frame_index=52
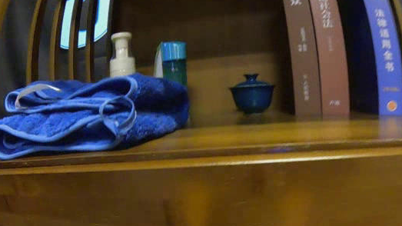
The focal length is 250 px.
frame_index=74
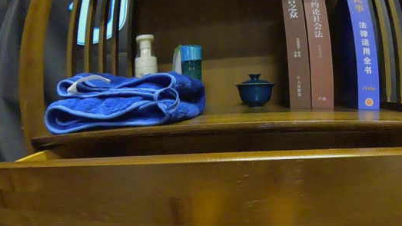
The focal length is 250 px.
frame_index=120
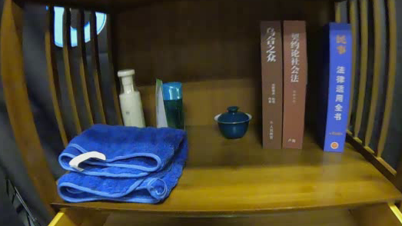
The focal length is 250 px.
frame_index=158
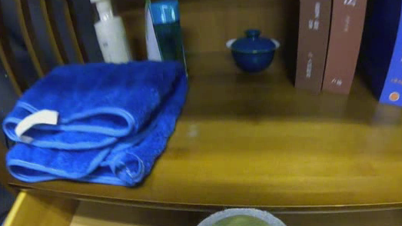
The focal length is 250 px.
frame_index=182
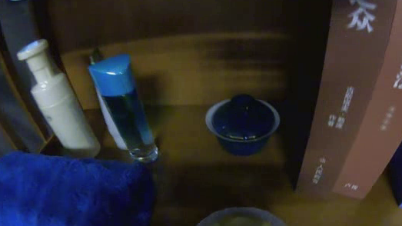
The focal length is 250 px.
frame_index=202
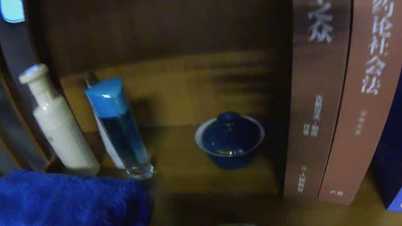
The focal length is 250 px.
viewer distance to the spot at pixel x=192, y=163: 12.2in
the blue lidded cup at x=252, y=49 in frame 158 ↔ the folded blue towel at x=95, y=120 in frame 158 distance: 8.9in
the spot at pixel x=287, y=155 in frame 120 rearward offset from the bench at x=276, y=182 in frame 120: 3.2in
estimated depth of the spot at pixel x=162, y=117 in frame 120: 20.5in
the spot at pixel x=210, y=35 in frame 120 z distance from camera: 22.2in
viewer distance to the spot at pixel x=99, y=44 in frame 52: 19.4in
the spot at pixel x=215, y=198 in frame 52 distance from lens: 5.2in
